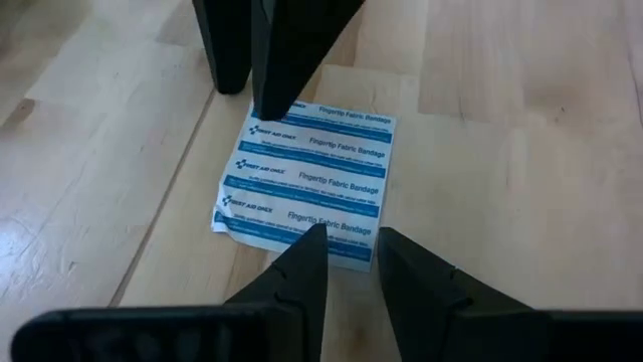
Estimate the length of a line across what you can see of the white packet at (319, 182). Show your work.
True span ≈ 6.2 cm
Endpoints: (226, 164), (384, 195)
Apparent span = √((384 - 226)² + (195 - 164)²) = 161 px
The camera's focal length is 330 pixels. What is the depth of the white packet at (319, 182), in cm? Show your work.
Distance from the camera = focal length · true span / apparent span = 330 · 6.2 / 161 = 12.7 cm
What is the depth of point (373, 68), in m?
0.15
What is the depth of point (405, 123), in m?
0.13
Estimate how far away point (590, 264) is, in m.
0.11
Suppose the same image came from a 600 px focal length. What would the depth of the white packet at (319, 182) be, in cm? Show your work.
Distance from the camera = focal length · true span / apparent span = 600 · 6.2 / 161 = 23.1 cm
